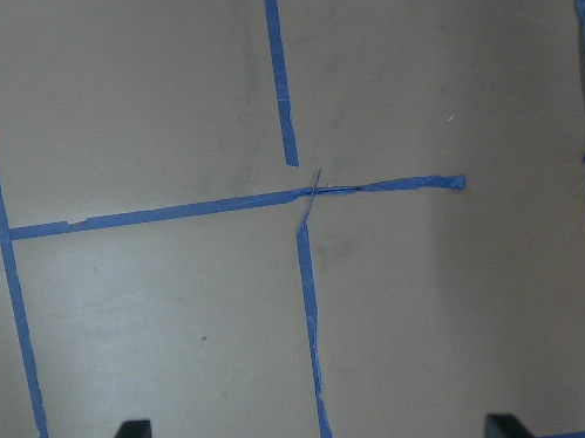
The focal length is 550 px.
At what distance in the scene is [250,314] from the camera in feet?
1.50

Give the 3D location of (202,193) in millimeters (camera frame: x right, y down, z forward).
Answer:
(-74, -21, 446)

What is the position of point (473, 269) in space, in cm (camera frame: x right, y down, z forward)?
(15.0, 4.2, 45.7)

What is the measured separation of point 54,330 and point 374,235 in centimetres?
28.3

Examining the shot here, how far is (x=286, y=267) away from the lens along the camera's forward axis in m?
0.45

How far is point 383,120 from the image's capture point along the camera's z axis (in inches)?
17.40

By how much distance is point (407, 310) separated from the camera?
1.510ft

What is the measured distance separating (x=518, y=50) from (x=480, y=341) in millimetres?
238

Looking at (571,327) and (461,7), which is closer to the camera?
(461,7)

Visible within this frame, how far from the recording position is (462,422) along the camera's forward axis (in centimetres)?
47.2

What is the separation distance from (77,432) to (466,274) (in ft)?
1.19

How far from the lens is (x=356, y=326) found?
1.513 feet

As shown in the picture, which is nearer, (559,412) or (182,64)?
(182,64)

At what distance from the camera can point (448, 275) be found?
457 millimetres

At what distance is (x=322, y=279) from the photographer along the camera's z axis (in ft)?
1.50

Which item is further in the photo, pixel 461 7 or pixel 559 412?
pixel 559 412

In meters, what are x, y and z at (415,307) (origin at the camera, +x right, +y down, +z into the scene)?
(0.103, 0.074, 0.460)

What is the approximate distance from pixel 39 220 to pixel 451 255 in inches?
13.51

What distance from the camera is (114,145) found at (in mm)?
440

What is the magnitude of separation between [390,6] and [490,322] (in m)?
0.27

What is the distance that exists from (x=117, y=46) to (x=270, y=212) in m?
0.18
